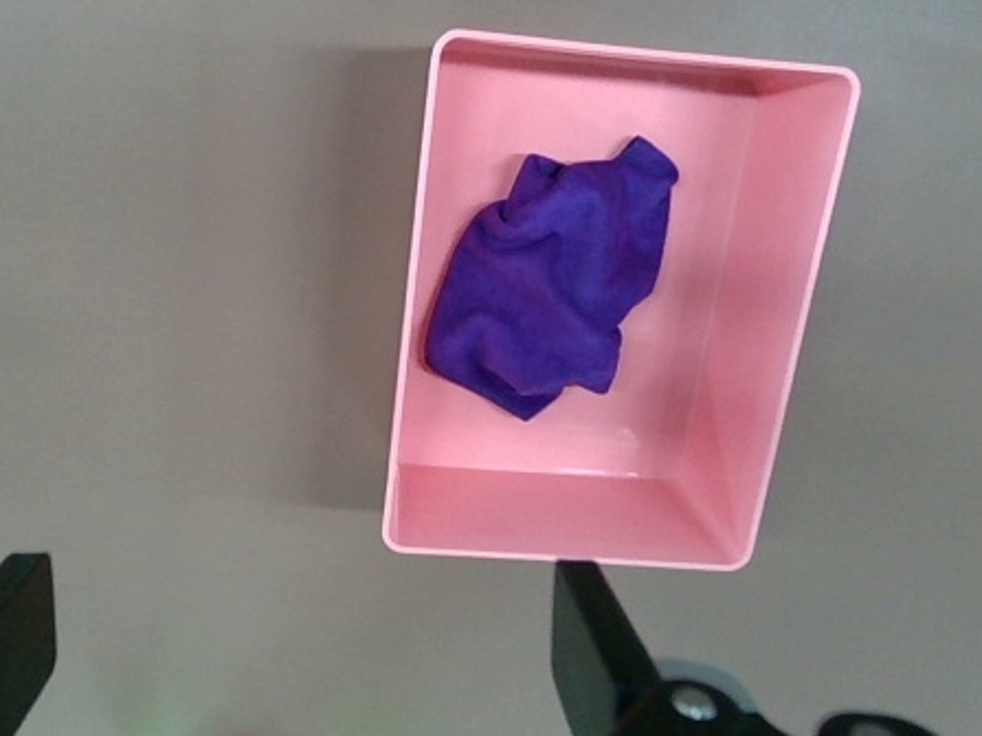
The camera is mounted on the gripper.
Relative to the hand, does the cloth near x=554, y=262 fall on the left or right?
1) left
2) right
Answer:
2
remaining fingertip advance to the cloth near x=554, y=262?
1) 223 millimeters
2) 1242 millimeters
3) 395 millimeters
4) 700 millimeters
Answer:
3
